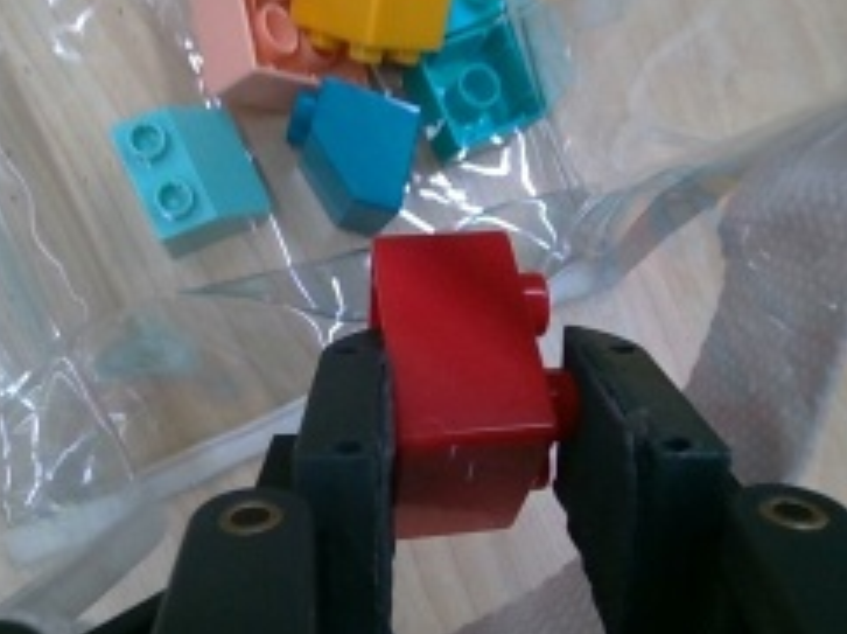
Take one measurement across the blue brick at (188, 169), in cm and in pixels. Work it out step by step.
Real size ≈ 3.1 cm
Endpoints: (140, 194), (240, 144)
Apparent size = √((240 − 140)² + (194 − 144)²) = 112 px
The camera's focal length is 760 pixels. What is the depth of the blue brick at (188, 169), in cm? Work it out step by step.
Depth = focal length × real size ÷ apparent size = 760 × 3.1 ÷ 112 = 21.0 cm
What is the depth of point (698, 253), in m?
0.27
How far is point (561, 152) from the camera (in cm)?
25.7
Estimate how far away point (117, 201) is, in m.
0.22
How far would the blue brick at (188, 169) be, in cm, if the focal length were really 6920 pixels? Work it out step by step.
Depth = focal length × real size ÷ apparent size = 6920 × 3.1 ÷ 112 = 191.5 cm
